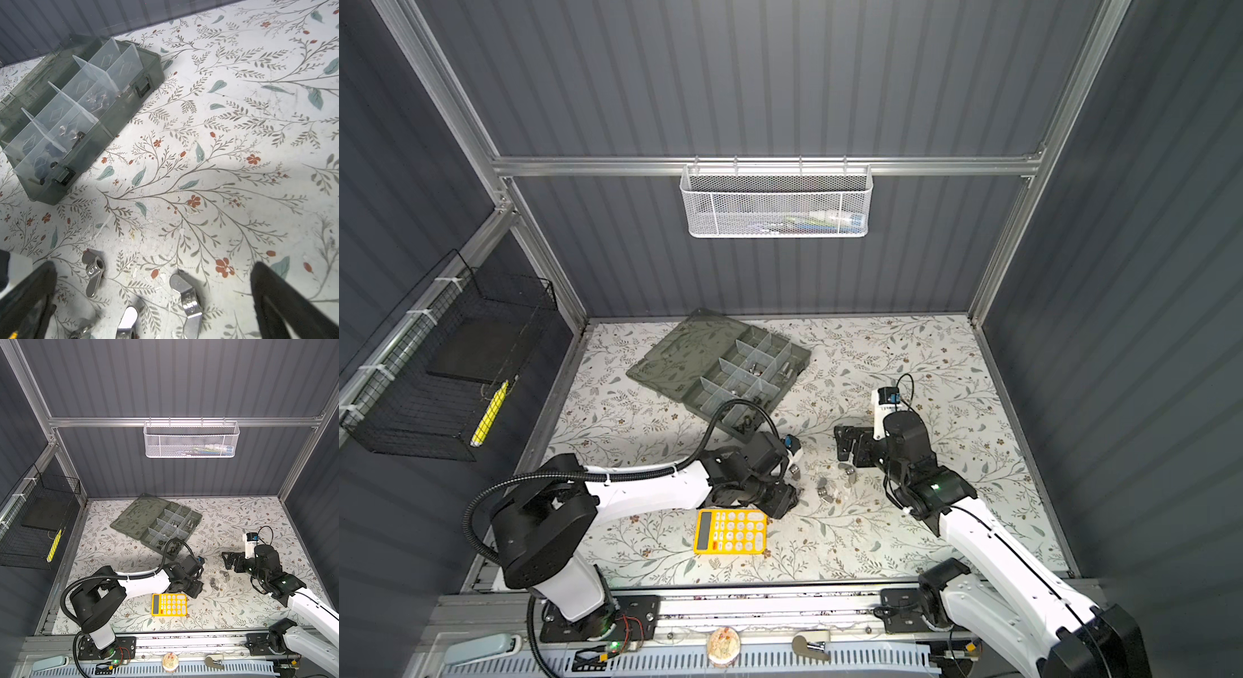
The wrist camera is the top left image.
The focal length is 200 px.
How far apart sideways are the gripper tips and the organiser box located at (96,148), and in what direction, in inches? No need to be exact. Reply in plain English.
Compared with the fingertips, the organiser box located at (96,148) sits off to the side by 4 inches left.
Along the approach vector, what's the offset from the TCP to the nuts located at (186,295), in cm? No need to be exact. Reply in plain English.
In the pointing direction, the distance still to close between the jaws and the nuts located at (186,295) is 6 centimeters.
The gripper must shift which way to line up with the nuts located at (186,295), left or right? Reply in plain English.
The nuts located at (186,295) is positioned to the gripper's right.
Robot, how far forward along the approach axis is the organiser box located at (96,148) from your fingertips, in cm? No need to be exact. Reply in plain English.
Along the gripper's pointing direction, the organiser box located at (96,148) lies ahead of the fingertips by 24 centimeters.
